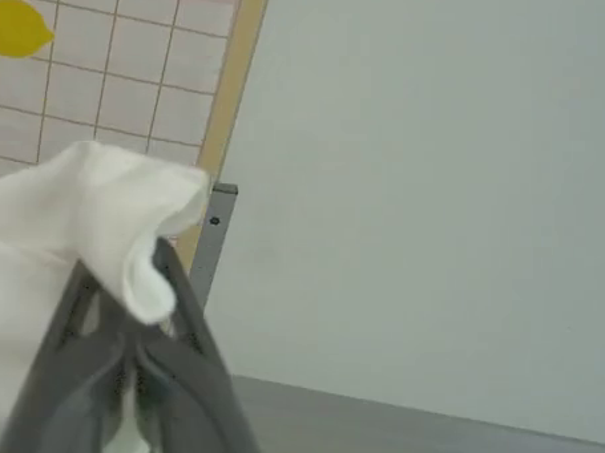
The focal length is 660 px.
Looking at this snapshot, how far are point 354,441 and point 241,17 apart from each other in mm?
691

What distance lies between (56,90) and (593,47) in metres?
0.579

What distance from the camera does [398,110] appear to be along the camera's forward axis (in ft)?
2.593

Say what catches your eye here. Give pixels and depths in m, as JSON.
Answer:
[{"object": "plain white wall", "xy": [583, 49], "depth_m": 0.801}]

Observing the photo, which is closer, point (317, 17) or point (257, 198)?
point (317, 17)

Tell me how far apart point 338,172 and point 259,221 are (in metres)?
0.108

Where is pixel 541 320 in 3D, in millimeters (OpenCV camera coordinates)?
(295, 119, 968)

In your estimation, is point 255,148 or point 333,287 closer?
point 255,148

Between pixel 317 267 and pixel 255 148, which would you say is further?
pixel 317 267

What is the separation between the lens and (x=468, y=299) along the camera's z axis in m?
0.932

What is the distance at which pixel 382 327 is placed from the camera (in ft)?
3.052

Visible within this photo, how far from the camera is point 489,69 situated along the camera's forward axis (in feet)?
2.592

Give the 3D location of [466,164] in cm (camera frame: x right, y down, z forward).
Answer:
(18.2, -7.4, 84.0)

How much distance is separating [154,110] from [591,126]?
522 mm

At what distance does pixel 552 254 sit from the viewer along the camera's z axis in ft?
3.022

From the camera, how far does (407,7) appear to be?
0.738 metres

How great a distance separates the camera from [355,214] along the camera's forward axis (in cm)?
84.4

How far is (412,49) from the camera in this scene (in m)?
0.761
